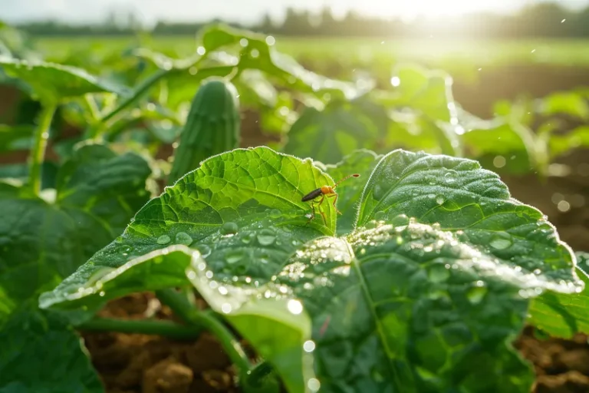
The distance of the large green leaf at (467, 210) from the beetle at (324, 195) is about 45 mm.
